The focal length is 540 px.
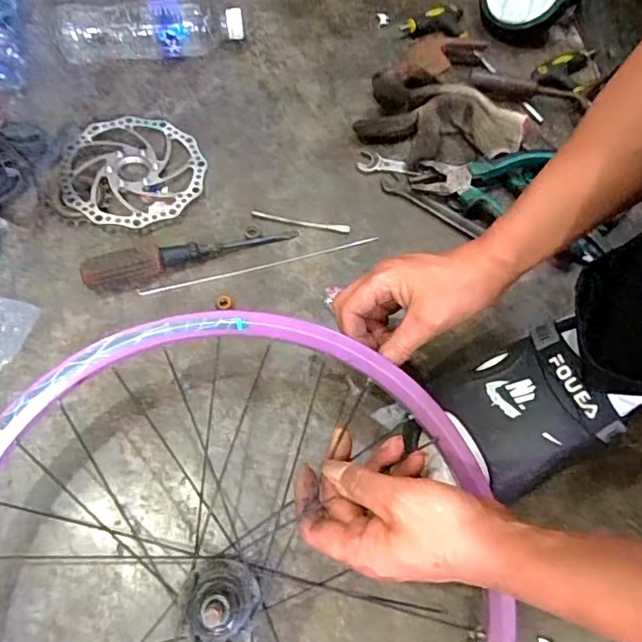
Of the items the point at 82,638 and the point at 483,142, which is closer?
the point at 82,638

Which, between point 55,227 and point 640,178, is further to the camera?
point 55,227

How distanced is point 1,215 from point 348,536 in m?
0.48

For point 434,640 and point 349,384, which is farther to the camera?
point 349,384

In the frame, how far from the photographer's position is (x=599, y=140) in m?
0.36

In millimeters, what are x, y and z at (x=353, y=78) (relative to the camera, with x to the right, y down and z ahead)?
(40, -299, 665)

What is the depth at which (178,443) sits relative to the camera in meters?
0.48

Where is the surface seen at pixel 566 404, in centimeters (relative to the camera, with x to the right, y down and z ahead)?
(18.7, 6.4, 41.3)

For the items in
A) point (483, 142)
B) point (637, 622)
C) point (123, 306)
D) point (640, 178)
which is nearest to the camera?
point (637, 622)

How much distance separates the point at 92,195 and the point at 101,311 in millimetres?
130

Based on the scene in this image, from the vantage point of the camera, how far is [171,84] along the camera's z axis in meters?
0.65

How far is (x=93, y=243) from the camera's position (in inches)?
21.97

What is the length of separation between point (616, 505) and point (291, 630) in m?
0.30

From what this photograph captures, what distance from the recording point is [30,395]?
1.303 ft

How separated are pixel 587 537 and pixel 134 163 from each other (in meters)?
0.55

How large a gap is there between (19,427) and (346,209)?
14.71 inches

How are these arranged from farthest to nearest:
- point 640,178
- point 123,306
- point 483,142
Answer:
point 483,142
point 123,306
point 640,178

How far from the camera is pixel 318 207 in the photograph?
0.59 meters

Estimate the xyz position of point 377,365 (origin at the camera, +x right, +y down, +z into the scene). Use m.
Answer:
(0.045, 0.036, 0.431)

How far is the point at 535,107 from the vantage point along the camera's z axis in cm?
65.2

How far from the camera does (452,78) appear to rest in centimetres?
63.5

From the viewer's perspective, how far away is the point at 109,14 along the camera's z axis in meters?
0.63

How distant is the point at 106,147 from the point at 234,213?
6.41 inches
